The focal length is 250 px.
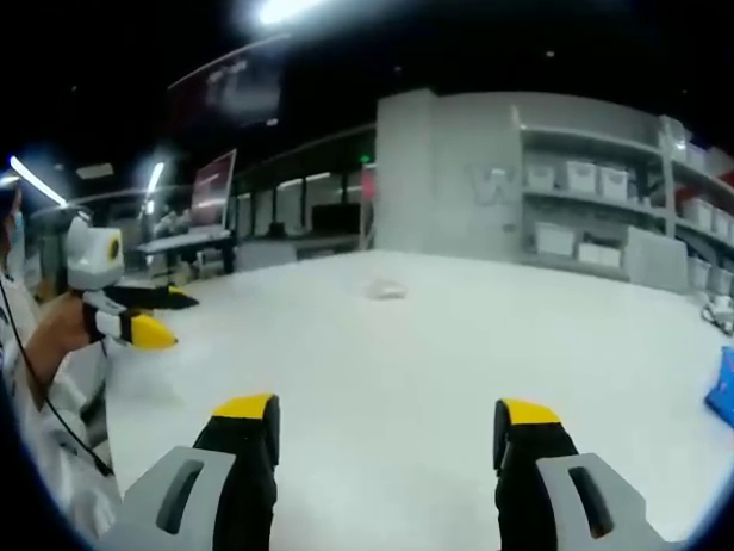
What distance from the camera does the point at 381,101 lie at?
2.720m

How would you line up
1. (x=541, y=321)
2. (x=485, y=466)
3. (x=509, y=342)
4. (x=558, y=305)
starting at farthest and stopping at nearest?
1. (x=558, y=305)
2. (x=541, y=321)
3. (x=509, y=342)
4. (x=485, y=466)

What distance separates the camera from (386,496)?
0.338 ft

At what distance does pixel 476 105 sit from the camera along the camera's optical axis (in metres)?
2.325

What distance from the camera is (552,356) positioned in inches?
9.54

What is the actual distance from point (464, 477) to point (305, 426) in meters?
0.120

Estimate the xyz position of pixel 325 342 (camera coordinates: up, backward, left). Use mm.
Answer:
(-84, -305, 52)

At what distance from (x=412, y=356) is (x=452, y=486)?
17.2cm

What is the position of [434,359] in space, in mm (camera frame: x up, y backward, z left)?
(-94, -263, -75)

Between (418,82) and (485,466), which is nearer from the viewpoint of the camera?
(485,466)

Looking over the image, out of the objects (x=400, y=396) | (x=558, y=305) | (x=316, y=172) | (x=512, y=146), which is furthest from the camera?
(x=316, y=172)

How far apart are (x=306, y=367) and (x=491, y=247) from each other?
9.119 feet

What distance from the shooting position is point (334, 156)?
149.18 inches

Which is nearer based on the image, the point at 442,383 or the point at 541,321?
the point at 442,383

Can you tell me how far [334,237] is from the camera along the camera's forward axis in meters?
2.725

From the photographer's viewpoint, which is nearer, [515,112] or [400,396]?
[400,396]

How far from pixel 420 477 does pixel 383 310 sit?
0.315 meters

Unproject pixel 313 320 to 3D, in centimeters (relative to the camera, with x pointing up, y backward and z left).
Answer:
(-6.8, -37.8, 8.2)

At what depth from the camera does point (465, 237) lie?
2707 millimetres

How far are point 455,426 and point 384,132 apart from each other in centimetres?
324.0

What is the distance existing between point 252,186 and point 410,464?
5405 millimetres

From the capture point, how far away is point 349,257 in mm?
1078

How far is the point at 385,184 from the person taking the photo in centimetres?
288.9
